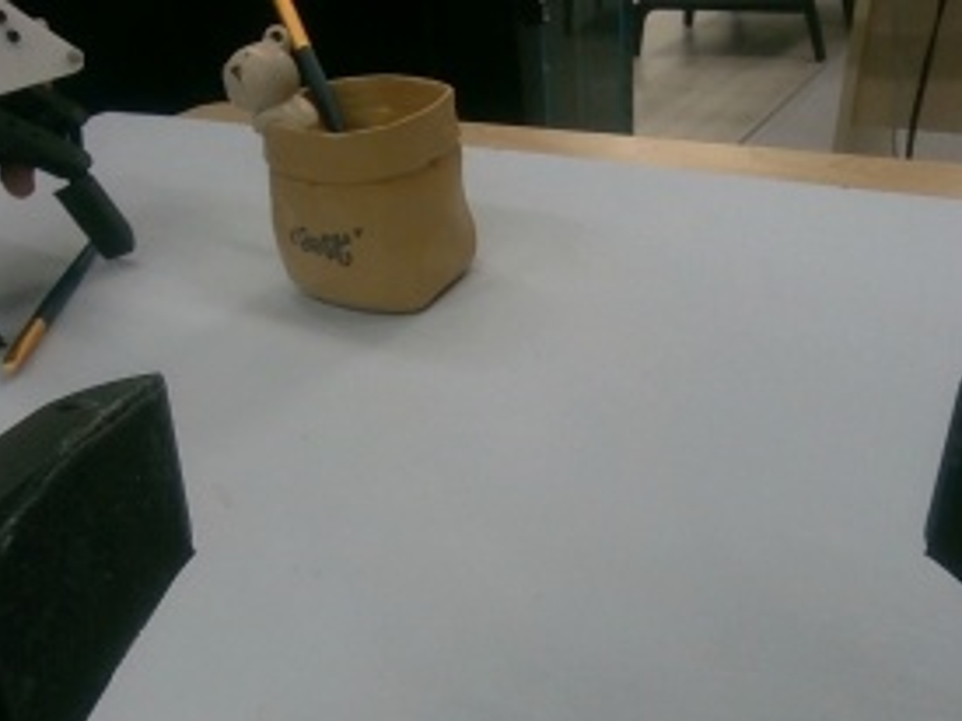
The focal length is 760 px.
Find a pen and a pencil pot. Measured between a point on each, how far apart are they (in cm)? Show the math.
Pen: pixel (64, 288), depth ≈ 36.6 cm
Pencil pot: pixel (372, 218), depth ≈ 28.9 cm
Difference in the image plane ≈ 16.3 cm
Depth difference = 36.6 - 28.9 = 7.7 cm
Distance = sqrt(difference in the image plane^2 + depth difference^2) = sqrt(16.3^2 + 7.7^2) = 18.0 cm
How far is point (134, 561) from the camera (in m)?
0.08
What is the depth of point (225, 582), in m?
0.21
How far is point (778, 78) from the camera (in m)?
2.85
